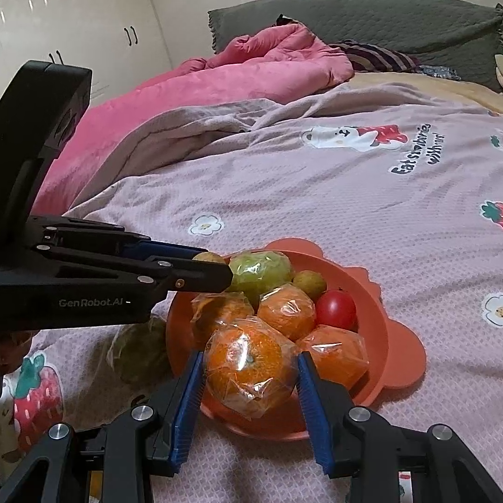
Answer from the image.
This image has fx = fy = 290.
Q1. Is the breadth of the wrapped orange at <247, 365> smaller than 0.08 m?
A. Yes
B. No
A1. A

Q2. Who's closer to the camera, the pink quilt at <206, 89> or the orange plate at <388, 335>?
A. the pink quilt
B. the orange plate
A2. B

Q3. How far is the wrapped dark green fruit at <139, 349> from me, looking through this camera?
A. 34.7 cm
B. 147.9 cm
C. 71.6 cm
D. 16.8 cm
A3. D

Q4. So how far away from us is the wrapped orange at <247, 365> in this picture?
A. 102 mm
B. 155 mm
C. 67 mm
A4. A

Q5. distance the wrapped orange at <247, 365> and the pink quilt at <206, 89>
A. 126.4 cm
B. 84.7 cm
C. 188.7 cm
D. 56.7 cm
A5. D

